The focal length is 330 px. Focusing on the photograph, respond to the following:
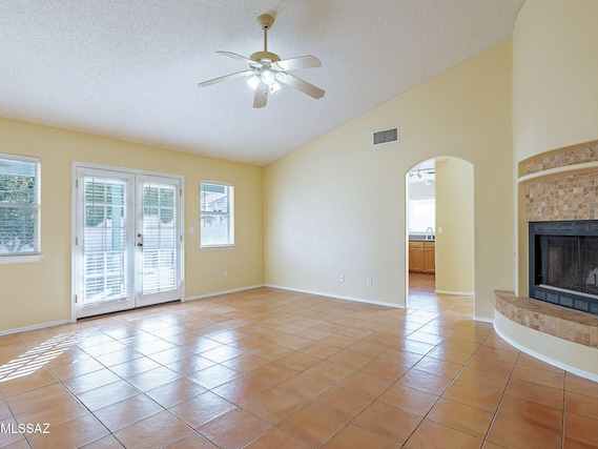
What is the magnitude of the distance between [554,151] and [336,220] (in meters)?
3.26

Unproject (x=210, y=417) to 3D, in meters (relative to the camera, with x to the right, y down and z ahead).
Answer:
(-0.58, 1.27, 2.18)

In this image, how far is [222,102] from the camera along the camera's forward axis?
14.5 feet

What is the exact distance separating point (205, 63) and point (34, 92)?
1868 millimetres

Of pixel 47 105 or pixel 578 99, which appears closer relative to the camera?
pixel 578 99

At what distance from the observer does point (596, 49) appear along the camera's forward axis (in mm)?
2692

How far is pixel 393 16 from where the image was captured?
3.38m

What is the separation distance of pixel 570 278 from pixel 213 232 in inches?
205

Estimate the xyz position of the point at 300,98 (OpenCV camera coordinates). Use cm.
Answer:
(1, -176, 465)

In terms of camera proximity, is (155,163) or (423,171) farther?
(423,171)

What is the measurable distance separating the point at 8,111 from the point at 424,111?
527 cm

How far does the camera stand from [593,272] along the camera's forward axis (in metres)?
3.18

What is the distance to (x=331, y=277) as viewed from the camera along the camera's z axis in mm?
5993

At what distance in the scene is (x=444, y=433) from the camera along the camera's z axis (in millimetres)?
2005

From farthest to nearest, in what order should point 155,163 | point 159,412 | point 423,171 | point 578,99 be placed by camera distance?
point 423,171
point 155,163
point 578,99
point 159,412

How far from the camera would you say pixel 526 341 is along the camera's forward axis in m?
3.32

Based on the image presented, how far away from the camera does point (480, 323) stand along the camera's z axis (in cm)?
431

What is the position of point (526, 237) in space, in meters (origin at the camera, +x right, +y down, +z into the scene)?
(2.61, 0.15, 3.87)

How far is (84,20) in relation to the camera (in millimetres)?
2775

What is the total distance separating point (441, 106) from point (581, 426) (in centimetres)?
391

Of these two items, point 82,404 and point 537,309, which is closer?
point 82,404

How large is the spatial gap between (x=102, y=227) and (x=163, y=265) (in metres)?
1.11

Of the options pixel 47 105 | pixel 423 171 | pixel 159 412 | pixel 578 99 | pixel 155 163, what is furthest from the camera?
pixel 423 171
